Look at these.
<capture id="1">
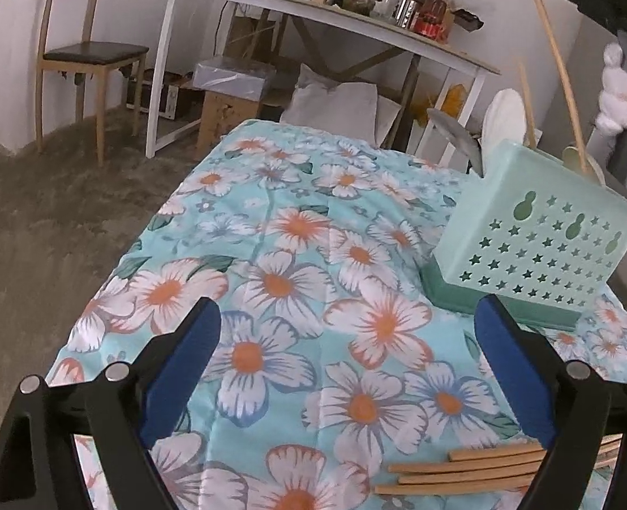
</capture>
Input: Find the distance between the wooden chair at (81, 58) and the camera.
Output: 88.5 cm from the camera.
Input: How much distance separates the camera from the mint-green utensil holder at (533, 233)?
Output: Close to 22.7 cm.
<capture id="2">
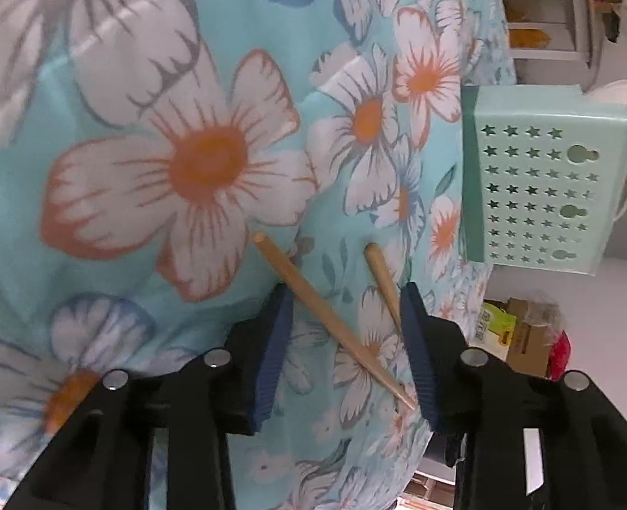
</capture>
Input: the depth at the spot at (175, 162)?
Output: Maybe 6.8 cm.
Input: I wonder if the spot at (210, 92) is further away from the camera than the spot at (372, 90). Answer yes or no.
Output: no
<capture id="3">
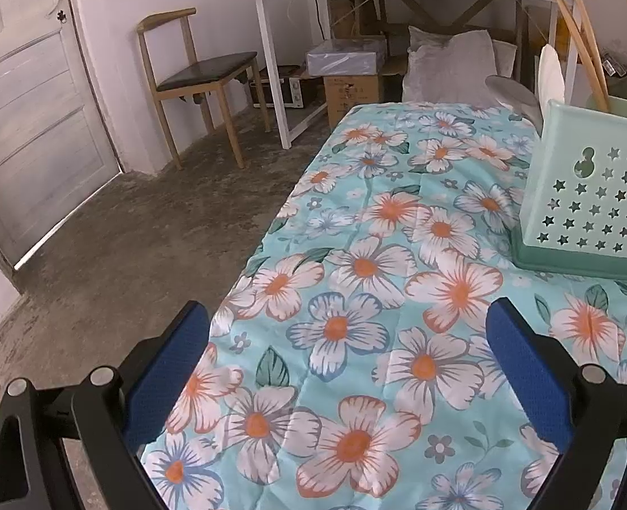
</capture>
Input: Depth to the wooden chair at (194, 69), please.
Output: It's roughly 131.0 cm from the lens.
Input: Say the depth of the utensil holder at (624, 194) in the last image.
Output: The utensil holder at (624, 194) in the last image sits about 17.6 cm away.
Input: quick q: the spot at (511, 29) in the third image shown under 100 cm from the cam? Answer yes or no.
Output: no
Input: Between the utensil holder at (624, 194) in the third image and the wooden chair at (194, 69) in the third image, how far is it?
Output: 156.4 cm
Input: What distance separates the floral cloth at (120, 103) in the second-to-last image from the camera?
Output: The depth is 5.4 cm.
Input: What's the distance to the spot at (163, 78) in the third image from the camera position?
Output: Depth: 134.6 cm.
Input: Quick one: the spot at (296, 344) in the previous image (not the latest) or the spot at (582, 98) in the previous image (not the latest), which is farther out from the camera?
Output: It's the spot at (582, 98) in the previous image (not the latest).
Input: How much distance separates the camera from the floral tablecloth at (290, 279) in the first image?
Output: The camera is 22.1 cm from the floral tablecloth at (290, 279) in the first image.
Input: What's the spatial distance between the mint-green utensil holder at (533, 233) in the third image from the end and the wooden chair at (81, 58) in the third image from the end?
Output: Around 137.4 cm, point to point.
